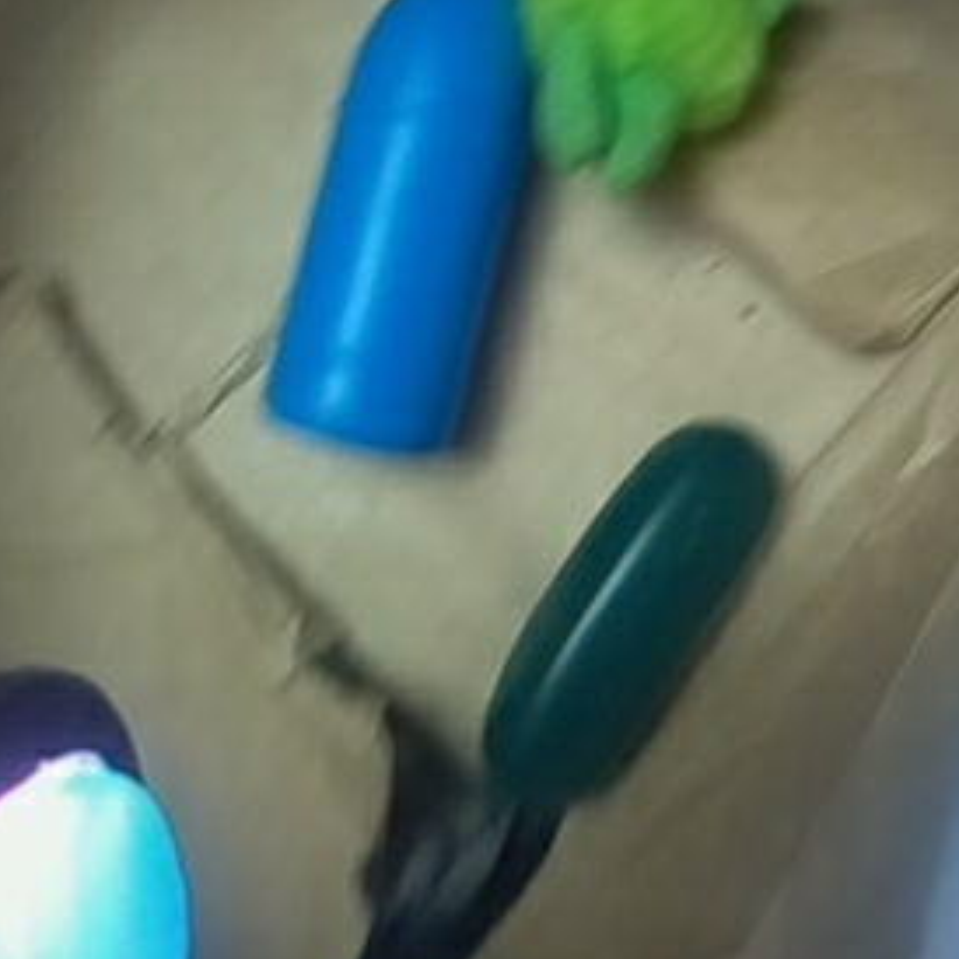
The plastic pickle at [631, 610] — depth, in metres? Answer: 0.189 metres
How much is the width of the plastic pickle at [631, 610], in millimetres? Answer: 28 millimetres
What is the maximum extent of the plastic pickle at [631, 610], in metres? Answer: 0.076 metres
